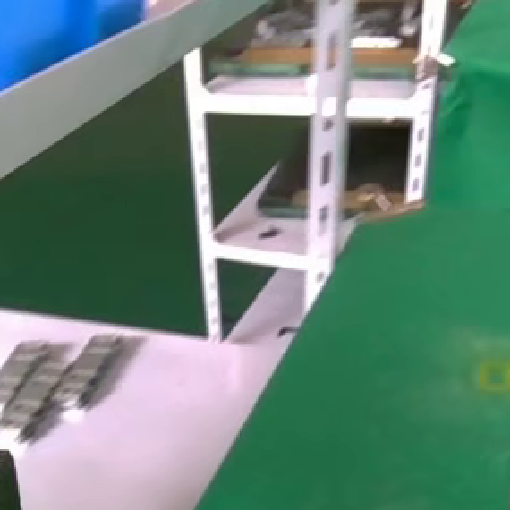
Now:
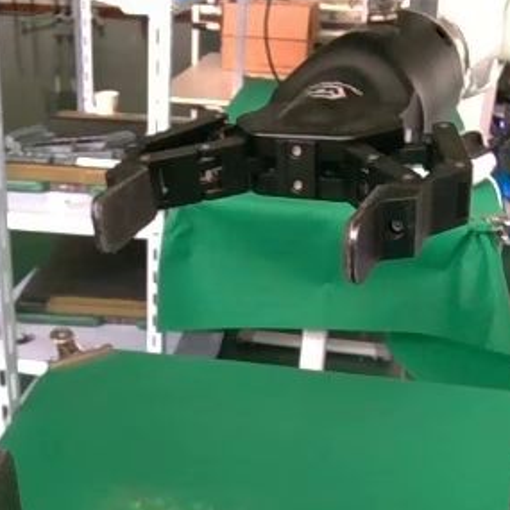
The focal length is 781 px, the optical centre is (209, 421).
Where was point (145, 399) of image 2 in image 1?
[468, 250]
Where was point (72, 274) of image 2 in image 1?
hidden
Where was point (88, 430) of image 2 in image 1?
[414, 276]
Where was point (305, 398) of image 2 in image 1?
out of view
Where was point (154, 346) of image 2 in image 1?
hidden
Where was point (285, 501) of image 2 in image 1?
out of view
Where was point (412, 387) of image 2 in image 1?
out of view
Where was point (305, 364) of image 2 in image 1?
out of view
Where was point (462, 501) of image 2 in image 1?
out of view
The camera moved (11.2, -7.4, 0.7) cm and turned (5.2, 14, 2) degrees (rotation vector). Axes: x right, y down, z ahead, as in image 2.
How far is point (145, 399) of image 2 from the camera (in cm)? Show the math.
Match in image 1: (468, 250)
Lens distortion: small
Corrected for the turn = (468, 250) rotated by (-5.2, -14, -2) degrees = (262, 324)
Shift in x = 262 - 145 = 117 px
Pixels from centre = 262 - 209 = 53 px
Depth = (focal length * move right - pixels from centre * move ahead) / shift = (781 * 11.2 - 53 * 0.7) / 117 = (8747.2 - 37.1) / 117 = 8710.1 / 117 = 74.4 cm
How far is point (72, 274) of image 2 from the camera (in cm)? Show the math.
Match in image 1: hidden, so can't triangulate
Estimated depth ≈ 188.1 cm
